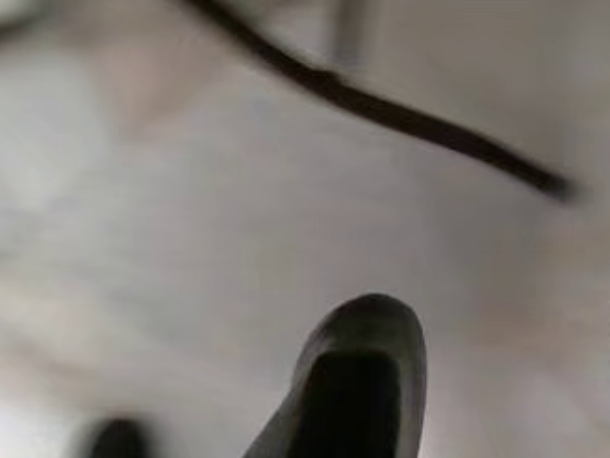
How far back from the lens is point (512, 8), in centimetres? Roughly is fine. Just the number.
78
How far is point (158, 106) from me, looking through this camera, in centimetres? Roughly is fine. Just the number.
80
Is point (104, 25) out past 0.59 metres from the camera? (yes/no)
yes
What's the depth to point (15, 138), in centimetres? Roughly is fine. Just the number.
82
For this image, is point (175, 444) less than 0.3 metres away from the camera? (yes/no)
no
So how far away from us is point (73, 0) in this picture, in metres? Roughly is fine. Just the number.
0.85
